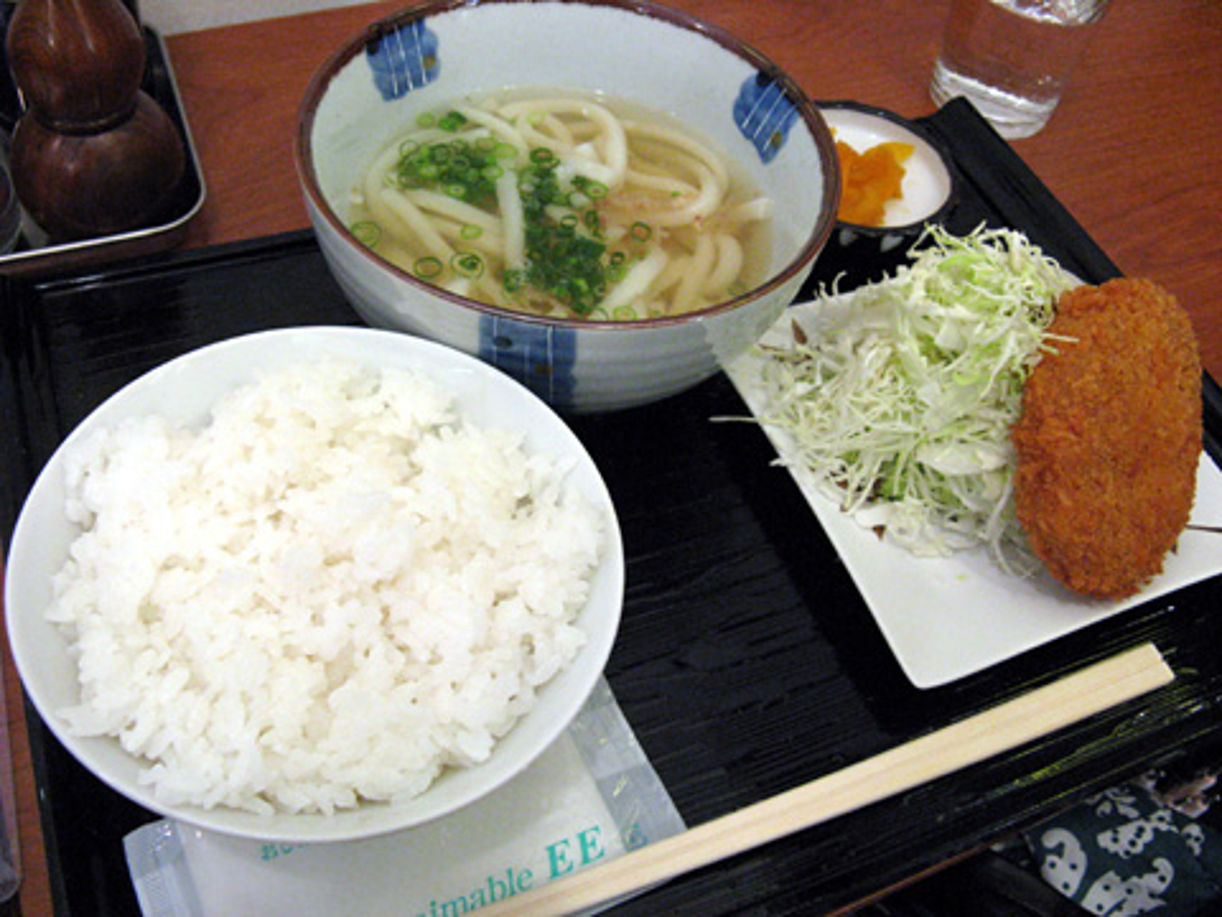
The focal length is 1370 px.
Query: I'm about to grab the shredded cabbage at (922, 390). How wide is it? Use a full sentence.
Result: The width of the shredded cabbage at (922, 390) is 9.2cm.
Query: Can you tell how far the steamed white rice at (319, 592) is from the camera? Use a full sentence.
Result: The range from the camera to the steamed white rice at (319, 592) is 31.0cm.
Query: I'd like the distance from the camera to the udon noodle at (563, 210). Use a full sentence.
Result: The udon noodle at (563, 210) is at a depth of 40.2cm.
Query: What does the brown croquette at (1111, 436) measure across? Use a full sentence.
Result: The real width of the brown croquette at (1111, 436) is roughly 5.0cm.
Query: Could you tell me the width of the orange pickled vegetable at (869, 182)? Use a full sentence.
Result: The breadth of the orange pickled vegetable at (869, 182) is about 2.8cm.
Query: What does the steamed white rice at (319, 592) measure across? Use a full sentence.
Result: The true width of the steamed white rice at (319, 592) is 12.4cm.
